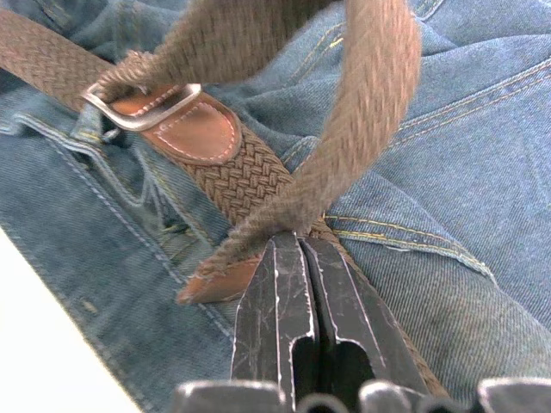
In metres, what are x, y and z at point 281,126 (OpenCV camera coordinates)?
(0.003, -0.039, 0.166)

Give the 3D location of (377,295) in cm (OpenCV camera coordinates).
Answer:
(2.1, 1.8, 6.9)

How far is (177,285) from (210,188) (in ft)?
0.133

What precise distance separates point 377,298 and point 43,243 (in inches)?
5.44

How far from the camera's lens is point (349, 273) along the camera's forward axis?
7.3cm

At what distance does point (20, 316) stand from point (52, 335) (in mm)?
16

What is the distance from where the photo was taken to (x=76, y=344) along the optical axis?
0.418ft

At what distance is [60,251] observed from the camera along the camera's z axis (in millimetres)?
138

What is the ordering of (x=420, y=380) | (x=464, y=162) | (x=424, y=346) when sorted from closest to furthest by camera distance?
1. (x=420, y=380)
2. (x=424, y=346)
3. (x=464, y=162)

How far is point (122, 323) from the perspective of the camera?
12.8cm

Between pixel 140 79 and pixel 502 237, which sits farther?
pixel 502 237

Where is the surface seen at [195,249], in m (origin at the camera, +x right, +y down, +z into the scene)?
(-0.033, 0.018, 0.138)

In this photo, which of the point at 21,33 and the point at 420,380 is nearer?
the point at 420,380

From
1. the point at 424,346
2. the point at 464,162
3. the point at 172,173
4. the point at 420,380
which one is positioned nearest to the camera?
the point at 420,380

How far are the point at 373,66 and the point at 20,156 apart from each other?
161mm

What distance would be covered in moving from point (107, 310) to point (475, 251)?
6.38 inches

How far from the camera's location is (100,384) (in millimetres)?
122

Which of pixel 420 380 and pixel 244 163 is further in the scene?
pixel 244 163

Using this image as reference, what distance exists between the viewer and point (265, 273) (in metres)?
0.071

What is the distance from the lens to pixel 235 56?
0.305ft

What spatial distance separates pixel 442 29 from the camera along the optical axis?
7.99 inches

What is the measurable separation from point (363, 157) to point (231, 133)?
0.230ft

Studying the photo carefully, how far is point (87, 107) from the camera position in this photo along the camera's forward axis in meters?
0.147
